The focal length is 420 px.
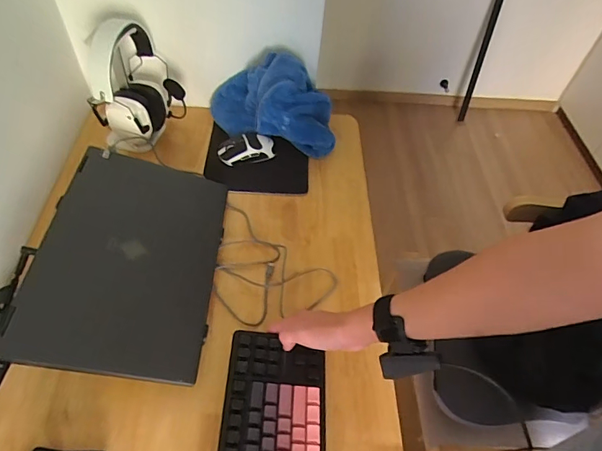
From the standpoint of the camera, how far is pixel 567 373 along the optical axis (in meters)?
0.76

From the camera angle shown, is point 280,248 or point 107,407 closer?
point 107,407

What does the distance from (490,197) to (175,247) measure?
69.86 inches

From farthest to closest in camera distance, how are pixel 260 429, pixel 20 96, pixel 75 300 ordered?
pixel 20 96 > pixel 75 300 > pixel 260 429

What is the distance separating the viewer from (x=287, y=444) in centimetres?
52.6

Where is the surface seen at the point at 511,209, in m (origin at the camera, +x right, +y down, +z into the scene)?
(0.483, -0.038, 0.968)

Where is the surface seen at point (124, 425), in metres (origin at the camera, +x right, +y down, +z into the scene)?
(-0.233, 0.265, 0.557)

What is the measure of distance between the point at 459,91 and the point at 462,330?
2.44 metres

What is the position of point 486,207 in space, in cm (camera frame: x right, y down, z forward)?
(88.4, -8.7, 201.5)

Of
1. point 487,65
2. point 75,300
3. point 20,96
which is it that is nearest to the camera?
point 75,300

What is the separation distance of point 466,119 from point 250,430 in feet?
7.31

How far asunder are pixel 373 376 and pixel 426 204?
1.52 m

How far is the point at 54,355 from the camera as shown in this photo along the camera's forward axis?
0.65 m

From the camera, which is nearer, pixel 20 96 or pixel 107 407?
pixel 107 407

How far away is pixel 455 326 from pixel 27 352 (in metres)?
0.61

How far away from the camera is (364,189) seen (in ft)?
2.75

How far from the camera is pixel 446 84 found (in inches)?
93.60

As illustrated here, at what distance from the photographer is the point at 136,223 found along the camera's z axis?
26.99 inches

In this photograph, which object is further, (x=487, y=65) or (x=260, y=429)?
(x=487, y=65)

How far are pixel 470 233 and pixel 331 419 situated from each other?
5.213 feet

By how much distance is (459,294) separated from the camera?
41.6cm

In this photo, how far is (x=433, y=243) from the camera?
6.344 ft

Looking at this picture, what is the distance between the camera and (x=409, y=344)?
0.48 m
